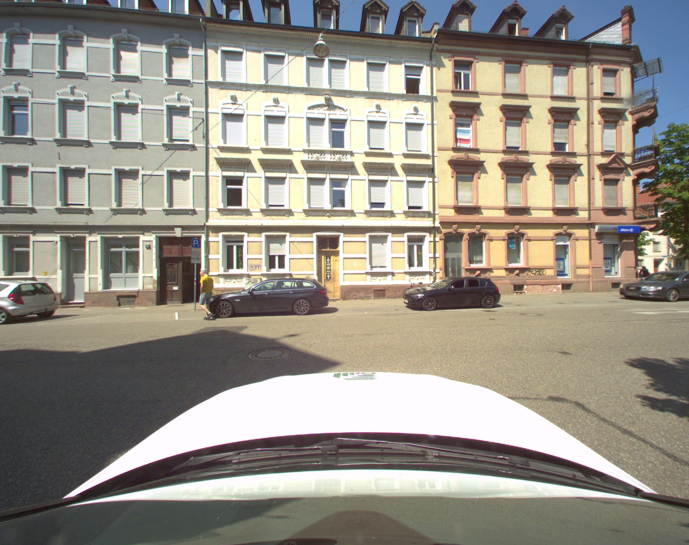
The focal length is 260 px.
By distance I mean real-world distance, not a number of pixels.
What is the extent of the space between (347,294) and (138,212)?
12.2 m

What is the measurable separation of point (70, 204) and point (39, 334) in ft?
34.3

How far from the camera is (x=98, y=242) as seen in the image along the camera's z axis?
567 inches

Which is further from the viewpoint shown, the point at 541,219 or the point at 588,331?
the point at 541,219

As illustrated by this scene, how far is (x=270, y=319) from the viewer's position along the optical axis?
9501 millimetres

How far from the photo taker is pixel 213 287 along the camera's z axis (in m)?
10.2

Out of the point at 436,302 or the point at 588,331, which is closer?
the point at 588,331

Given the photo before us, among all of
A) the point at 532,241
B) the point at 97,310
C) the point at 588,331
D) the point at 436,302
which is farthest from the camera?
the point at 532,241

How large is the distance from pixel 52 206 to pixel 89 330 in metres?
10.9

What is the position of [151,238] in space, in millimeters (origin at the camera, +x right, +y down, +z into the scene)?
(-10487, -1813, 14635)

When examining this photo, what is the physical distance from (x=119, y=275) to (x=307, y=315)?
1170 centimetres

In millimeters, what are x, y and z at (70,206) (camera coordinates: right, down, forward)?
(-14746, -3513, 14589)

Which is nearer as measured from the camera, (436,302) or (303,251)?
(436,302)

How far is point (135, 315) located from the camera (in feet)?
38.2

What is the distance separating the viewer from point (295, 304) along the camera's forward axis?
1055 centimetres

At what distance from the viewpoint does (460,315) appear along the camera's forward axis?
9.54 metres

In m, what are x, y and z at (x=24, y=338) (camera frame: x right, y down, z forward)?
(-8.60, 1.76, 7.31)

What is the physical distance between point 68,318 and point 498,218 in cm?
2240

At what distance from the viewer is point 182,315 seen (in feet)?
36.2

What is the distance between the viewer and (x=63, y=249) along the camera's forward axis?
47.3 ft

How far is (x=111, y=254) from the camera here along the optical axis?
49.3ft

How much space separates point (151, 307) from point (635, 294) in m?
25.0

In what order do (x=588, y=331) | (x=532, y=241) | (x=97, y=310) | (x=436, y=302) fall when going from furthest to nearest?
(x=532, y=241)
(x=97, y=310)
(x=436, y=302)
(x=588, y=331)
